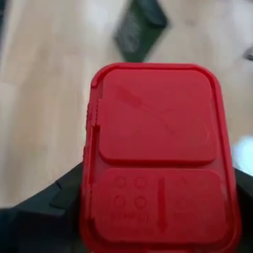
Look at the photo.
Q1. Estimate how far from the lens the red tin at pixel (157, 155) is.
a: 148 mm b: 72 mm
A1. b: 72 mm

